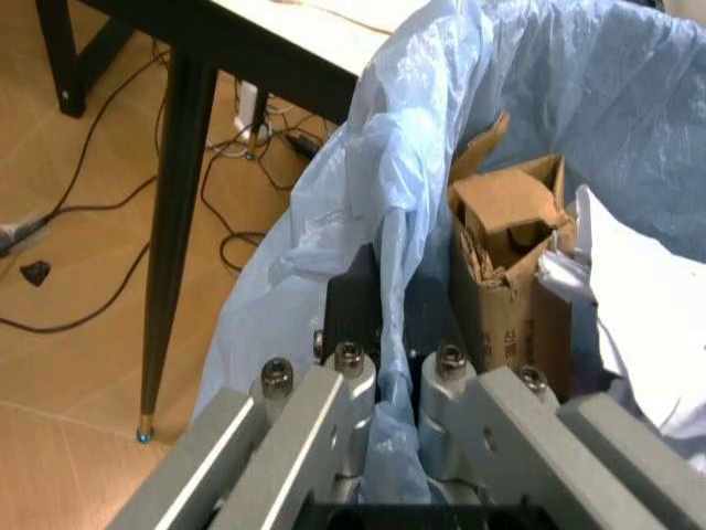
Prompt: Range to pixel (84, 465)? Measure in inches. Answer in JSON.
Response: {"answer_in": 28.4}

Prompt: Distance, pixel (151, 352) to pixel (79, 156)? Measure in inches. Answer in JSON.
Response: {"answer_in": 29.2}

Prompt: what depth is pixel (195, 136) at
Measure in inches. Answer in JSON.
Response: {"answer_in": 15.1}

Prompt: Give me the depth of pixel (331, 107). Measure in inches. Answer in JSON.
Response: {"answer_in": 11.5}

Prompt: what's the real distance pixel (312, 32) to pixel (331, 107)
Measure in inches. Answer in JSON.
Response: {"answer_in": 1.7}

Prompt: Which has more distance from the camera: pixel (151, 352) or pixel (312, 32)? Answer in JSON.
Response: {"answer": "pixel (151, 352)"}

Prompt: At what distance from the camera does pixel (216, 274) appear? Measure in inches. Answer in JSON.
Response: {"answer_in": 40.5}

